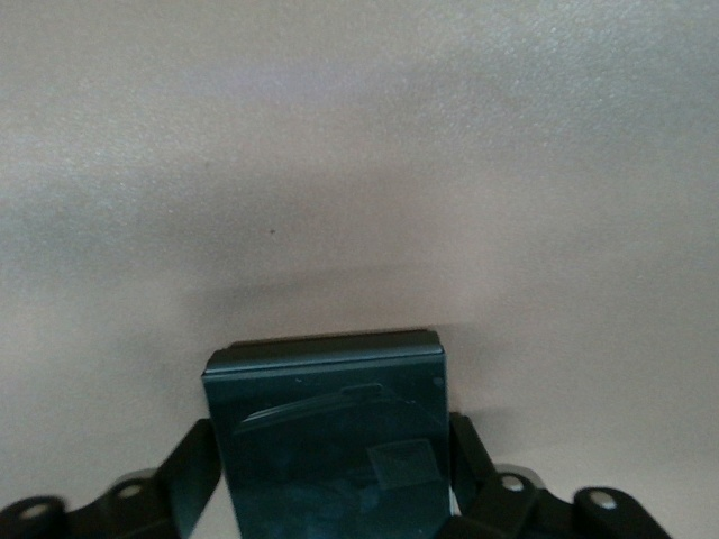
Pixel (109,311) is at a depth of 5 in.
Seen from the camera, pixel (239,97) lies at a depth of 5 in.
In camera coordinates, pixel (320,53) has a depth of 5 in.
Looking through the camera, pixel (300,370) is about 5 in away.
